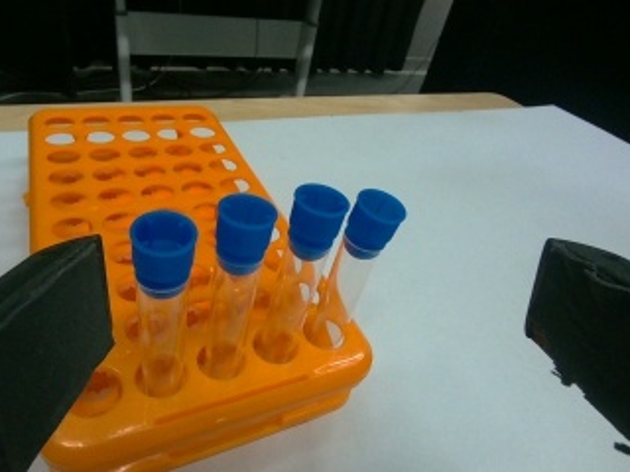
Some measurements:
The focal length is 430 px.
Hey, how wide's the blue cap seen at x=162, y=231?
Around 1.4 cm

